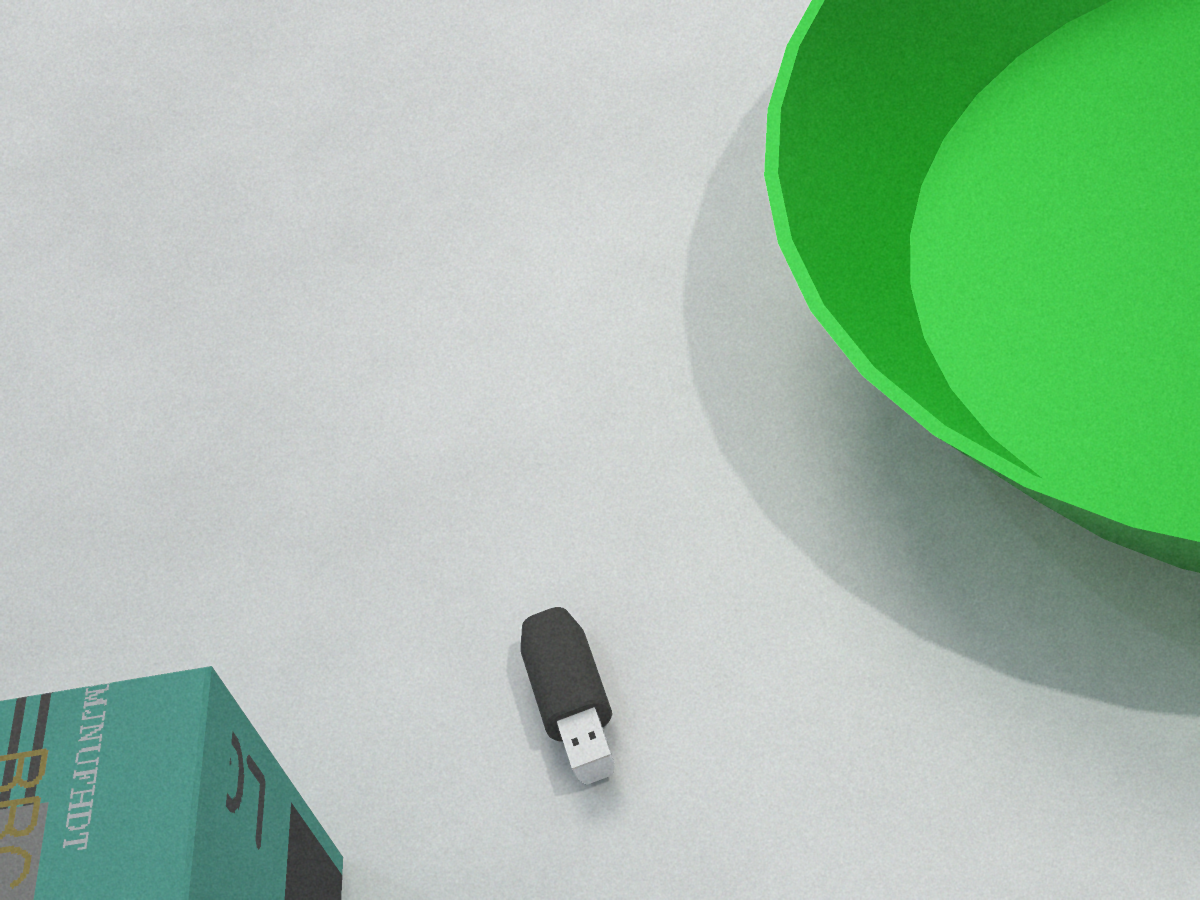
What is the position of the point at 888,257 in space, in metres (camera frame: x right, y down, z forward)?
(0.065, -0.043, 0.451)

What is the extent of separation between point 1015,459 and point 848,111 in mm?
97

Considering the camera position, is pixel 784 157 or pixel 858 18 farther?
pixel 858 18

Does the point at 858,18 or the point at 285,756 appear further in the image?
the point at 858,18

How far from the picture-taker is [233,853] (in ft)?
1.11

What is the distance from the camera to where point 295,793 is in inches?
14.78

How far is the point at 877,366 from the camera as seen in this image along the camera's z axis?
1.280 ft

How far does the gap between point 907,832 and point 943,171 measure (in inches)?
6.76

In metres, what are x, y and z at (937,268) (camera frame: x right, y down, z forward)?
(0.077, -0.041, 0.455)

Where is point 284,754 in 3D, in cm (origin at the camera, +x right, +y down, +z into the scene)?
(-6.6, 6.3, 41.7)

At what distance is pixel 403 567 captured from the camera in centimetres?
44.1

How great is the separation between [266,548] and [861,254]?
0.488 feet

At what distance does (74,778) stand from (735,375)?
183 mm

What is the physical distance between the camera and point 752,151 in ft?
1.64

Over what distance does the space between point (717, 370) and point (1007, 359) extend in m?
0.07

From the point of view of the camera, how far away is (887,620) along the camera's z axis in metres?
0.40

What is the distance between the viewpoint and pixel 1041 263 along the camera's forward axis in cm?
44.9

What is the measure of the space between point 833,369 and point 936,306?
27mm

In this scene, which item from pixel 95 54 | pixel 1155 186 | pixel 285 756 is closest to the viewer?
pixel 285 756

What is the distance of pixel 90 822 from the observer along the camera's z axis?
328 mm

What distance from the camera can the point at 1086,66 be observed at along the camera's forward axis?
0.48m

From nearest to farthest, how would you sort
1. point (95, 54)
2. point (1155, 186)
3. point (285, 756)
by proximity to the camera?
point (285, 756) → point (1155, 186) → point (95, 54)
